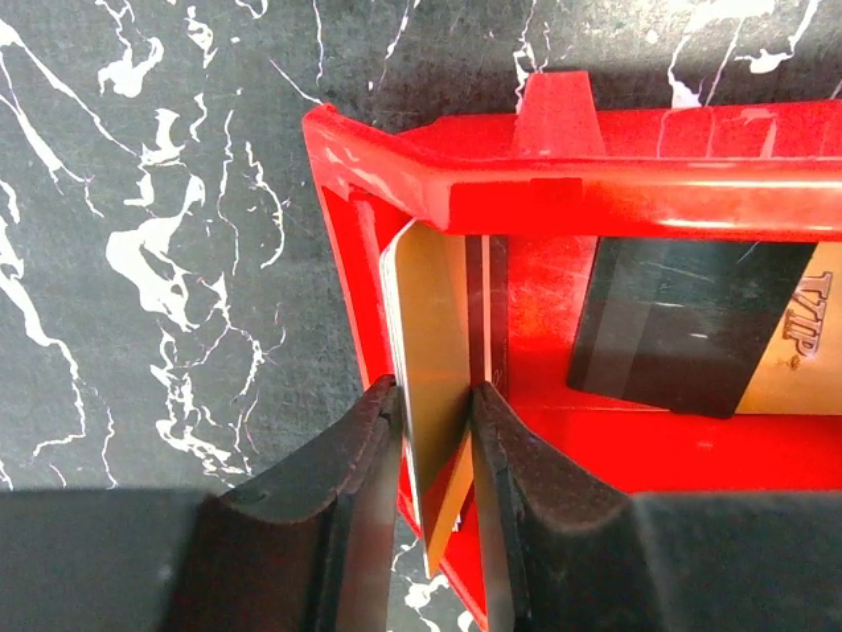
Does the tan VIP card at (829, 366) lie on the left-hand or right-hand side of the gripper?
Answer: Right, judging by the image.
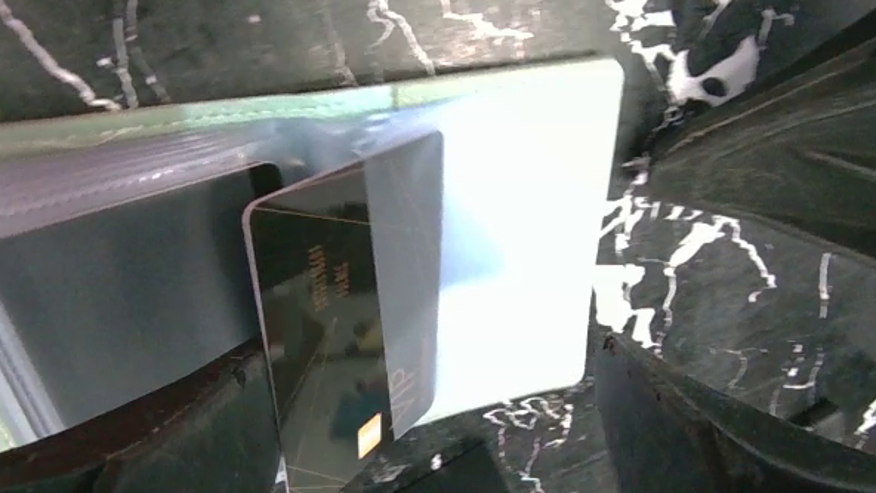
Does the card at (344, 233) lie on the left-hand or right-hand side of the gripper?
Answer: Left, judging by the image.
